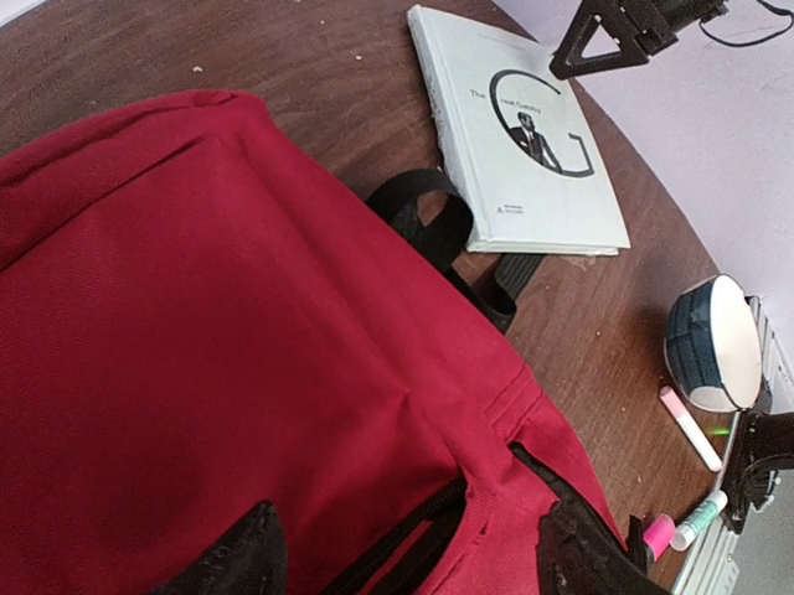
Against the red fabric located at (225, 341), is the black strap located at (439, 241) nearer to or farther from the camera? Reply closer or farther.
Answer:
farther
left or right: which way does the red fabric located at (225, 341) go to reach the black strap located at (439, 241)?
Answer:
right
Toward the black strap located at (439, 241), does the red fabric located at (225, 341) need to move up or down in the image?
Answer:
up
